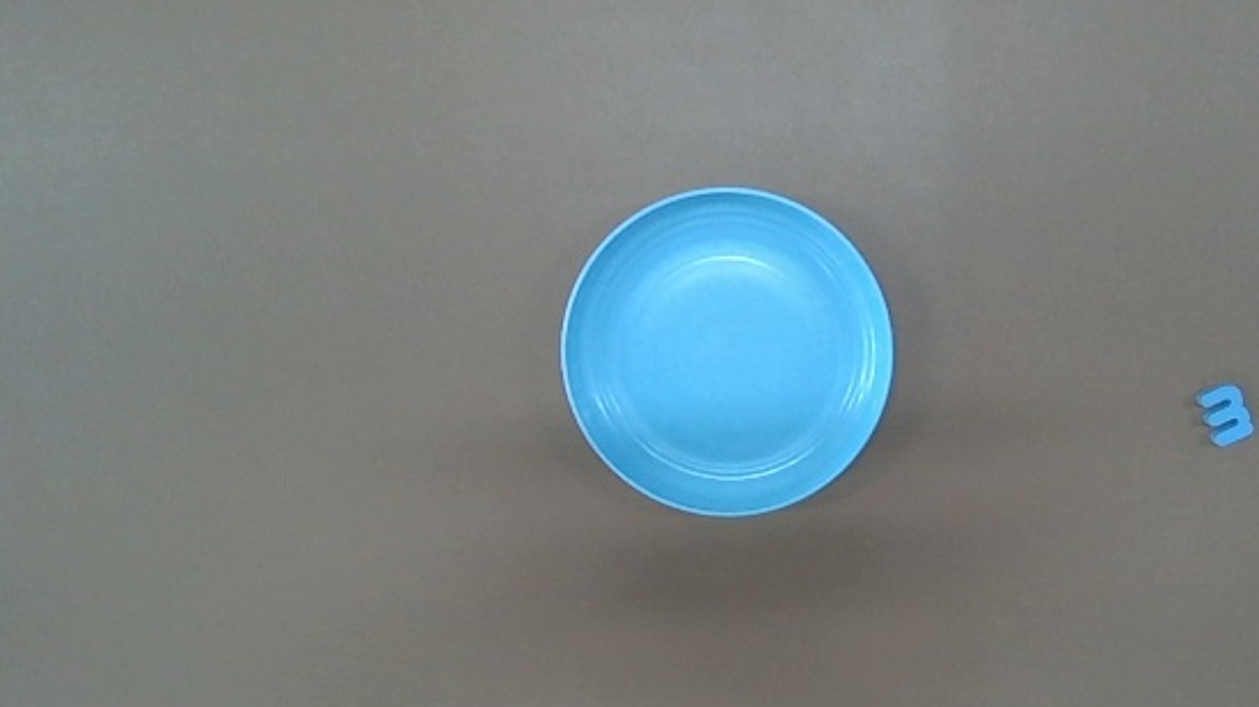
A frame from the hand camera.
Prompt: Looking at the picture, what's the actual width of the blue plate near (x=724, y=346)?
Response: 19.7 centimetres

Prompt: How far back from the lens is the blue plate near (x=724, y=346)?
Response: 54.7 centimetres

